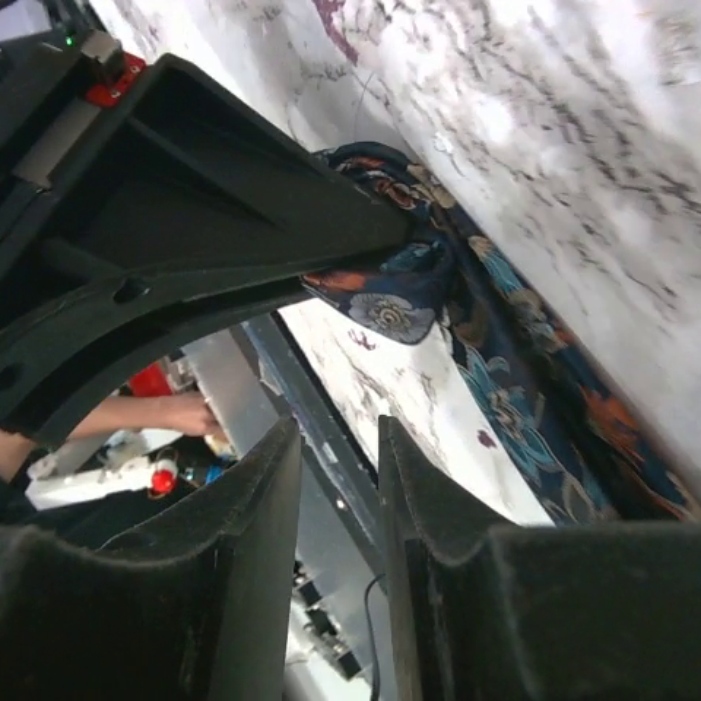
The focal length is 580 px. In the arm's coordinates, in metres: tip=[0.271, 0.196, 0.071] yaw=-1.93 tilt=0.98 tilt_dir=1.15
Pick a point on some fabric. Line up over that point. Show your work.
Fabric: pixel (570, 437)
Where the gripper would land: (471, 355)
Error right in the image ≈ 0.035 m
Error up in the image ≈ -0.003 m
Image right, in the arm's axes = (cos(yaw), sin(yaw)) = (cos(-1.93), sin(-1.93)) = (-0.352, -0.936)
Image up, in the arm's axes = (-sin(yaw), cos(yaw)) = (0.936, -0.352)
Move = error right · image right + error up · image up = 0.035 · (-0.352, -0.936) + (-0.003) · (0.936, -0.352) = (-0.015, -0.032) m
Target = tip + move = (0.271, 0.196) + (-0.015, -0.032) = (0.256, 0.164) m
Length of the move = √((-0.015)² + (-0.032)²) = 0.035 m
Lined up to begin with (within 0.02 m)? 0.035 ≥ 0.02, so no
